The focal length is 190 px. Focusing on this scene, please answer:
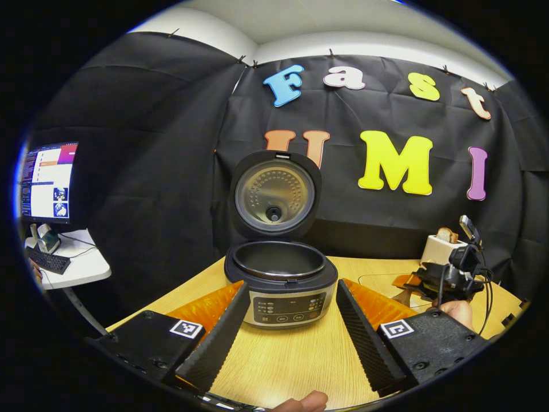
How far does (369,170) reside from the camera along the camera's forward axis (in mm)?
659

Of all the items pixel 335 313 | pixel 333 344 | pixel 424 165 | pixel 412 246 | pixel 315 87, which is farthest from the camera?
pixel 315 87

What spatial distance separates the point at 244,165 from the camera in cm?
38.1

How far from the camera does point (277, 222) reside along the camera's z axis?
46.0 centimetres

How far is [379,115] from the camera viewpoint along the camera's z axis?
613 millimetres

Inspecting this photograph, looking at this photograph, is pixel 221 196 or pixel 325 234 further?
pixel 221 196

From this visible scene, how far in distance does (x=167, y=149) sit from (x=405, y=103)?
1145 mm

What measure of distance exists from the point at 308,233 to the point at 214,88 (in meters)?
1.04

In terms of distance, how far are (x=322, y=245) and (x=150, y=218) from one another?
2.665 feet

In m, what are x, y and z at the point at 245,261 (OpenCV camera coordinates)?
(-0.063, 0.130, 0.356)

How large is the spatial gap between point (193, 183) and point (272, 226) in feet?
1.92

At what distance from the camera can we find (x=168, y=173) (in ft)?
2.47

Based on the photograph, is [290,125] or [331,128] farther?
[290,125]

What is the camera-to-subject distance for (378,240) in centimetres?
66.8

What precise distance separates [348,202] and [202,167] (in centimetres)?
72.4

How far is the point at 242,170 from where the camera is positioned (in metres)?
0.39

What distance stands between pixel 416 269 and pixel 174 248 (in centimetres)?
109.7

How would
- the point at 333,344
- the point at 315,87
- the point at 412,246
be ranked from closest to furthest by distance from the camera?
the point at 333,344
the point at 412,246
the point at 315,87

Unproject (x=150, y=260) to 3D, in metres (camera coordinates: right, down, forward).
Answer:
(-0.622, 0.292, 0.704)

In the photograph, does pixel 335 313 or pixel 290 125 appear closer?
pixel 335 313

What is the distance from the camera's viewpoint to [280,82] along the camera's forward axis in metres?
0.81

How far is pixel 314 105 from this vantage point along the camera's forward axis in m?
0.76

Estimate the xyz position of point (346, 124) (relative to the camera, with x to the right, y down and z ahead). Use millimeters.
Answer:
(311, -421, 694)
